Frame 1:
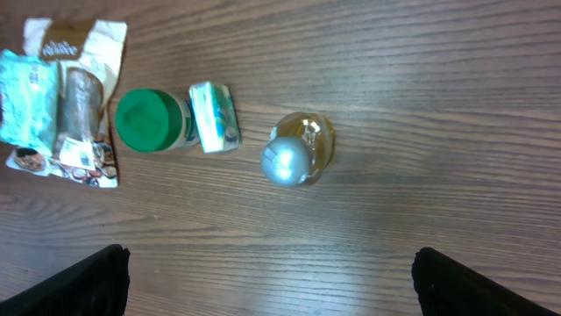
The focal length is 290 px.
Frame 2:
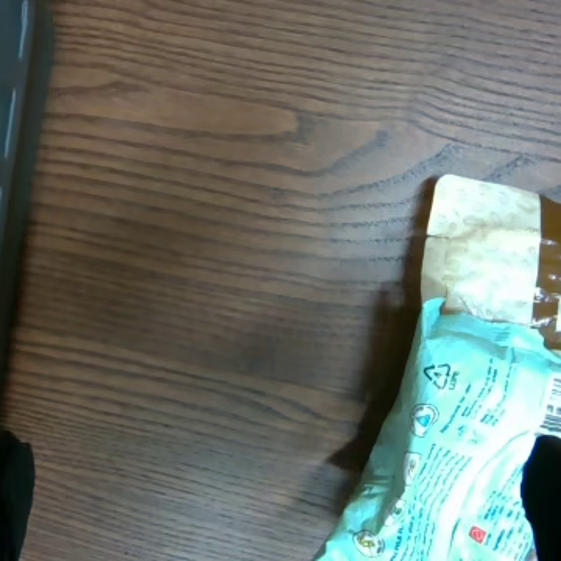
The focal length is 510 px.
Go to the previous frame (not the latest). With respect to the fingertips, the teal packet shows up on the left side of the frame.
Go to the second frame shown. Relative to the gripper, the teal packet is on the right.
